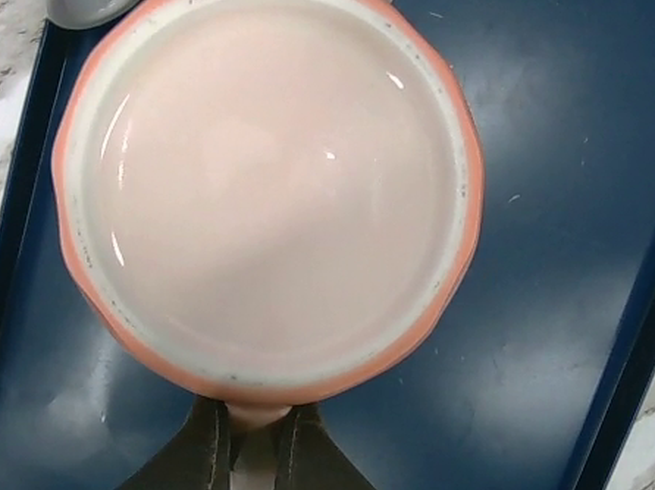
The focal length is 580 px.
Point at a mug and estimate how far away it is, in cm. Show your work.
Location: (268, 154)
Edge pixels: (115, 26), (417, 344)
Apparent span = sqrt((417 - 115)**2 + (344 - 26)**2) = 439 px
Actual span ~ 8.0 cm
Depth = focal length * actual span / apparent span = 580 * 8.0 / 439 = 10.6 cm
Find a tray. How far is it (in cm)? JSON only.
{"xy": [607, 78], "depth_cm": 18.5}
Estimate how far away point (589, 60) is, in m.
0.18
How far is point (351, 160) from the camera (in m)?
0.11
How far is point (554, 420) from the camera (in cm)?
20.4
